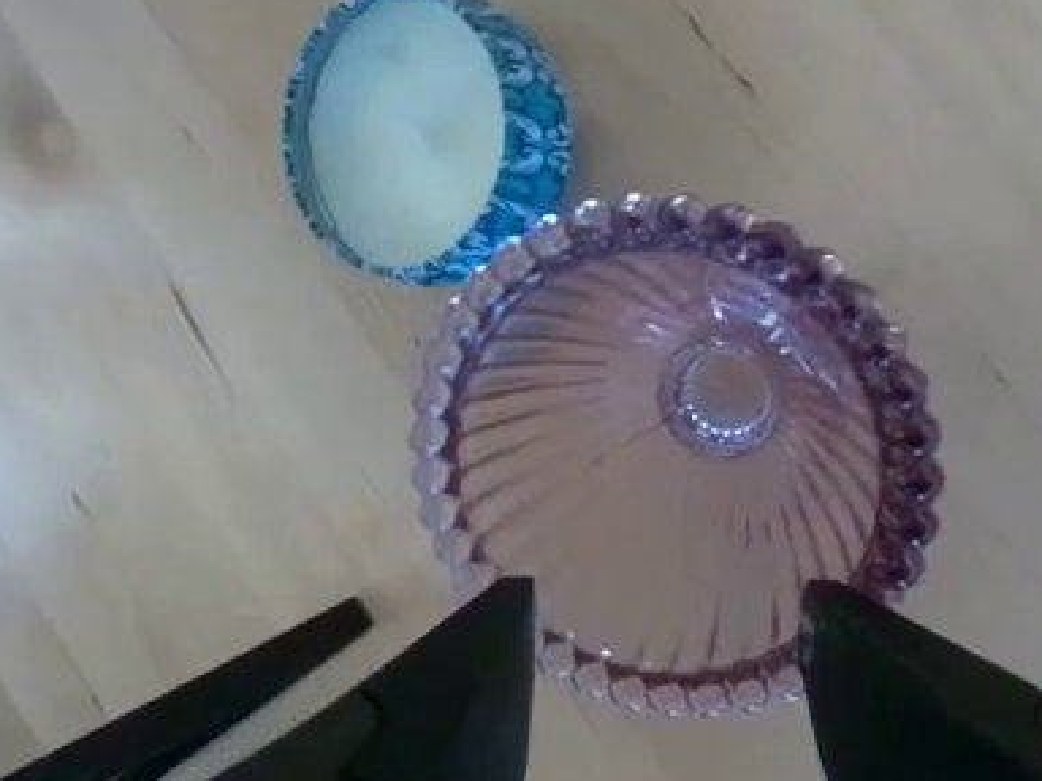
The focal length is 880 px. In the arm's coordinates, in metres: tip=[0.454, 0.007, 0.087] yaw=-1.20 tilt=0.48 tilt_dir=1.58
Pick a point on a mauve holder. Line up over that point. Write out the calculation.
Mauve holder: at (682, 446)
Where the gripper would land: (733, 571)
Gap right in the image ≈ -0.011 m
Gap up in the image ≈ 0.017 m
Image right, in the arm's axes = (cos(yaw), sin(yaw)) = (cos(-1.20), sin(-1.20)) = (0.362, -0.932)
Image up, in the arm's axes = (-sin(yaw), cos(yaw)) = (0.932, 0.362)
Move = gap right × image right + gap up × image up = -0.011 × (0.362, -0.932) + 0.017 × (0.932, 0.362) = (0.012, 0.016) m
Goal = tip + move = (0.454, 0.007) + (0.012, 0.016) = (0.466, 0.023) m
Length of the move = √(0.012² + 0.016²) = 0.02000 m
Already lined up (within 0.02 m)? 0.02000 ≥ 0.02, so no
